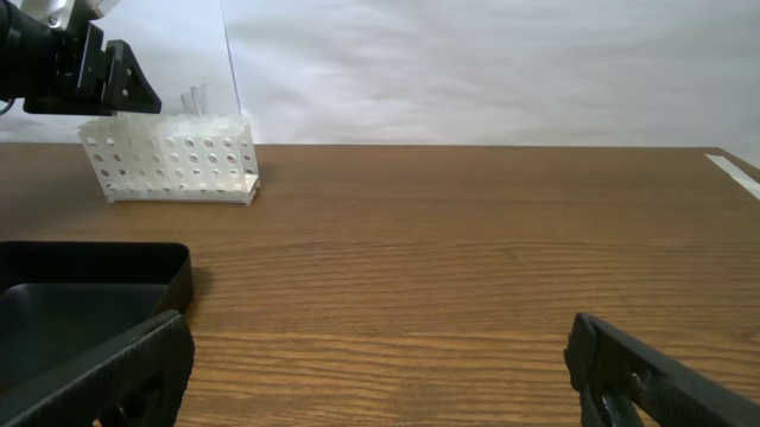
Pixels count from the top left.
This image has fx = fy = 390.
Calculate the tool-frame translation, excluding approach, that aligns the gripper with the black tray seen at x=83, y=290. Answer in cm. 26.6 cm left, then 14.6 cm down
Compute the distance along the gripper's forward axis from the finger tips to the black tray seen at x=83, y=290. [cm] approximately 19.4 cm
